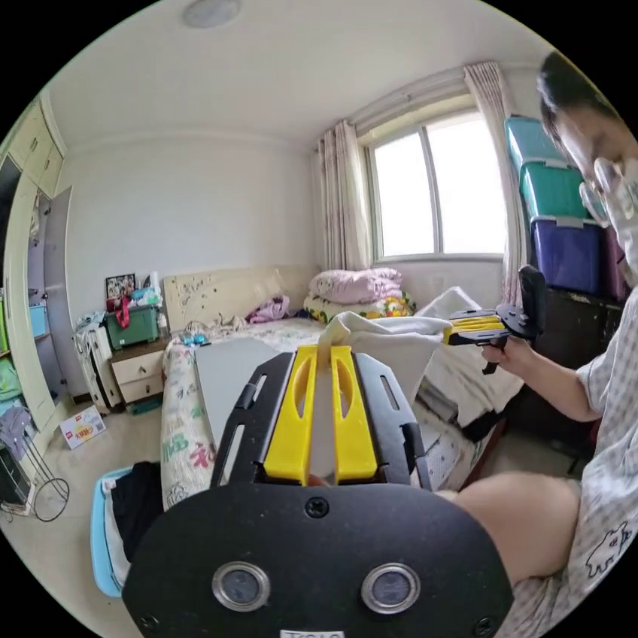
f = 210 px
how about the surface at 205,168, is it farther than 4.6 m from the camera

No

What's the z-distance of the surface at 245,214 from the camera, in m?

Maybe 2.31 m.

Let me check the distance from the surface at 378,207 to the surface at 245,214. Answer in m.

Best guess: 1.56 m.

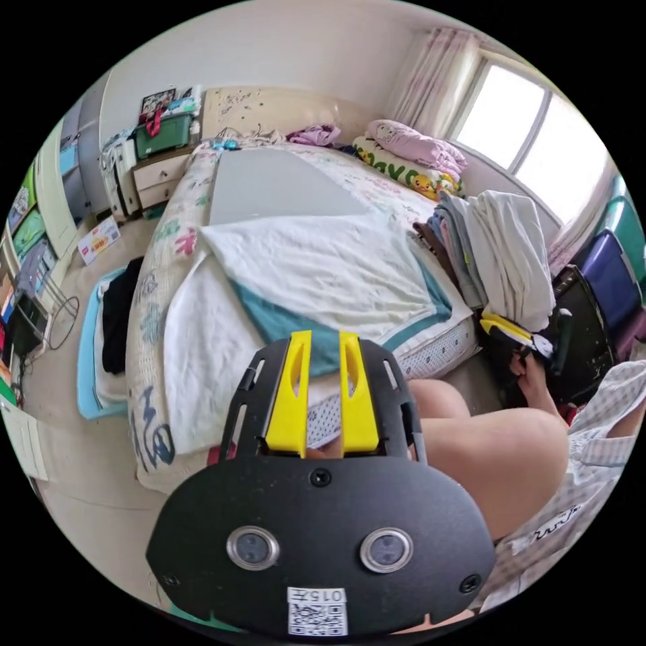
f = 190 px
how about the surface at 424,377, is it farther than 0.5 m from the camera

No

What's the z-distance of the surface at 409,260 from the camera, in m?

Maybe 0.37 m.

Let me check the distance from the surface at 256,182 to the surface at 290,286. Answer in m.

Best guess: 0.53 m.

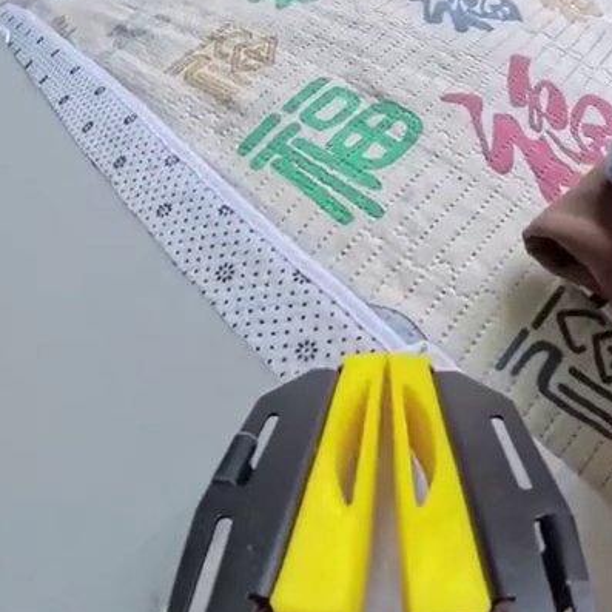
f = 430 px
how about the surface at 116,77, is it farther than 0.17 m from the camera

Yes

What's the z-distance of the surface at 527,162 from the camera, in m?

Maybe 0.23 m.

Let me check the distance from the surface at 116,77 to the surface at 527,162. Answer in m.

Best guess: 0.33 m.

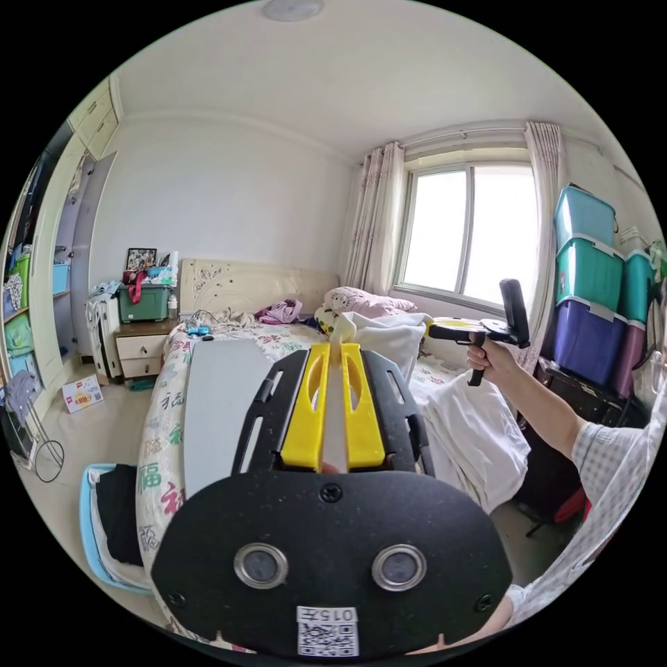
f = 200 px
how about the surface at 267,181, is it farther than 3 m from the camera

No

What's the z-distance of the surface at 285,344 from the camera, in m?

Maybe 1.48 m.

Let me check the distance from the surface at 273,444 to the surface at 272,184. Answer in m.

Best guess: 2.62 m.

